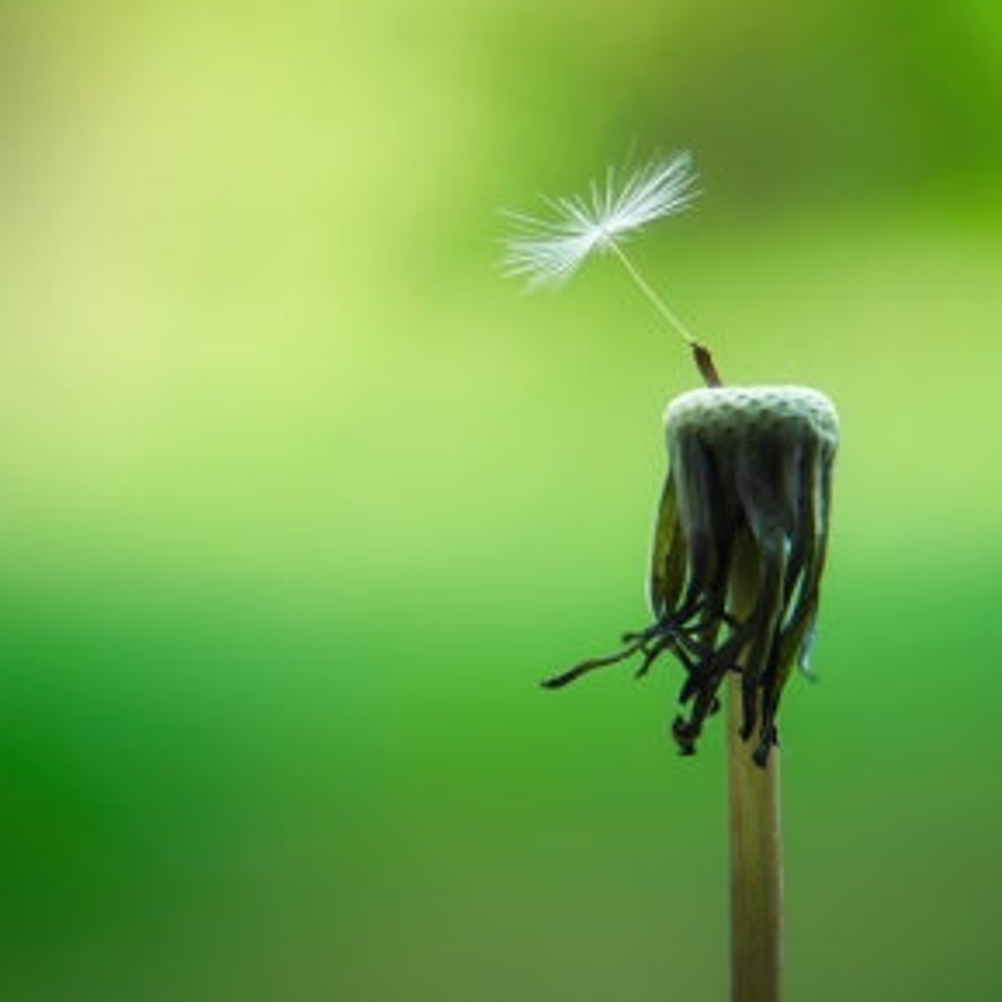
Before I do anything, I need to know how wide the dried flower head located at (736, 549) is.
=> 0.3 inches
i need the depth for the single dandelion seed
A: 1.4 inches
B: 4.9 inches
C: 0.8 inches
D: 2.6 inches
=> B
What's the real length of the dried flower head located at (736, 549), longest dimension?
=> 0.7 inches
